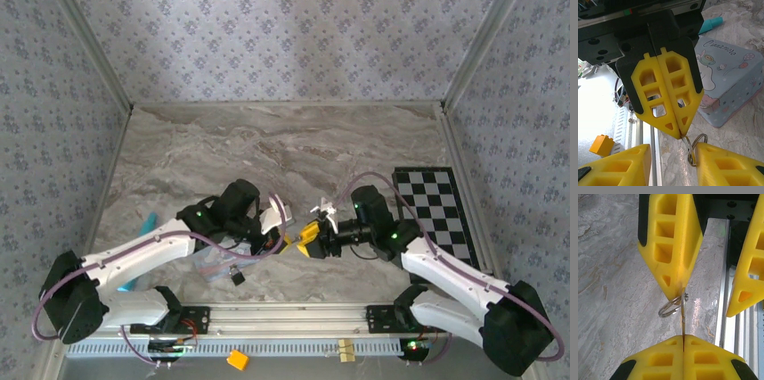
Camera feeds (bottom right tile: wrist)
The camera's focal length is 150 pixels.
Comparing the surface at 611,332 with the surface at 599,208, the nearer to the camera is the surface at 611,332.
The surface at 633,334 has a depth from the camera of 23.3 cm.
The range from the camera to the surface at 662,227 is 8.2 cm.
